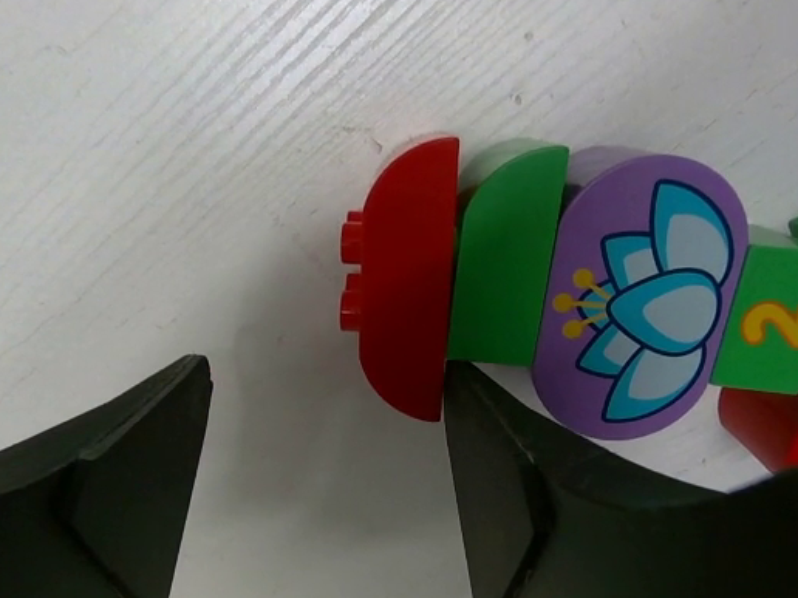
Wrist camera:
Question: To remove the green brick at <787, 283> from the shot by discarding one half, right or left, which half goes?
Answer: right

Question: From the camera's view, if a tape measure were pulled out from the green brick at <787, 283> to reach the gripper, which way would it extend, right or left?
Answer: left

